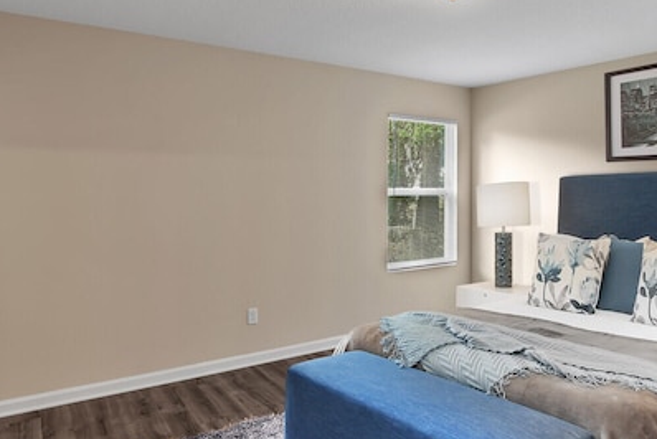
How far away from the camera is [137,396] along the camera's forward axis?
384cm

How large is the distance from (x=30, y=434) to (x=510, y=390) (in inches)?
103

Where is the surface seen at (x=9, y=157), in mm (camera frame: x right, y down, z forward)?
(-1850, -378, 3567)

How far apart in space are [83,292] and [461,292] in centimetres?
277

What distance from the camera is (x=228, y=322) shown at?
430cm

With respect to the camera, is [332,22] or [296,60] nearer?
[332,22]

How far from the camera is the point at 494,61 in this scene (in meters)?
4.24

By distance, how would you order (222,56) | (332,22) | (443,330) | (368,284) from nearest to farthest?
(443,330) < (332,22) < (222,56) < (368,284)

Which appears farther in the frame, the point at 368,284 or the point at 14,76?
the point at 368,284

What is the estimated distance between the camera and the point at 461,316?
3297 millimetres

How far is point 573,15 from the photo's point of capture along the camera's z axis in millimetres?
3056

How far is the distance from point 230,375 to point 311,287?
0.89 meters

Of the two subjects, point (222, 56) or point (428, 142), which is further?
point (428, 142)

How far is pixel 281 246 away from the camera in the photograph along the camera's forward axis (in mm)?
4486

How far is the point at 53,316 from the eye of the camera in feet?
12.3

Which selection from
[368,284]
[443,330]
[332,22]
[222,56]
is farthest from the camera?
[368,284]

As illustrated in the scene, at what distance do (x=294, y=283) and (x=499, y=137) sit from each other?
90.4 inches

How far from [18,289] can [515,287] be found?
346 centimetres

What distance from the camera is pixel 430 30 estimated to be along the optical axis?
139 inches

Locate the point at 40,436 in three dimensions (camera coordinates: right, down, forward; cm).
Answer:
(-150, 114, 332)

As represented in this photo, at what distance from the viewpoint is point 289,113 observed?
4462mm

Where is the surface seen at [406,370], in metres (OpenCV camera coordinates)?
(0.36, 0.68, 2.56)

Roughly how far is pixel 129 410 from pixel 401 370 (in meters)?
1.88
